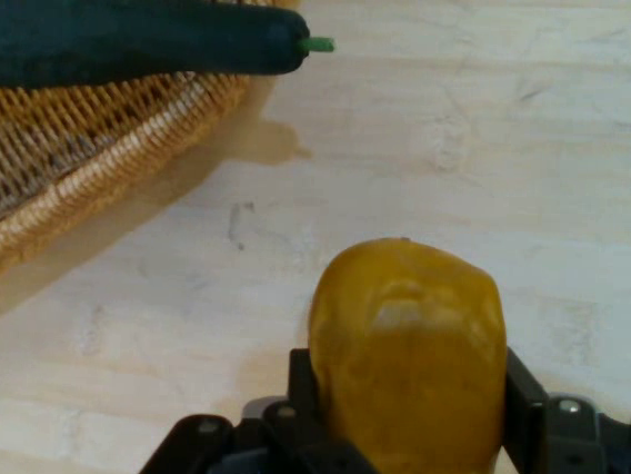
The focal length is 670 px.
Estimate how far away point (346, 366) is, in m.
0.154
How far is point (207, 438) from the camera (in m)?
0.128
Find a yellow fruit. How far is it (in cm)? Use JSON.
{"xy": [408, 363], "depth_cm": 15.1}
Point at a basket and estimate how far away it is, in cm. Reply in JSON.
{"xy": [19, 211], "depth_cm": 23.7}
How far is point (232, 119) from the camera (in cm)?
30.1
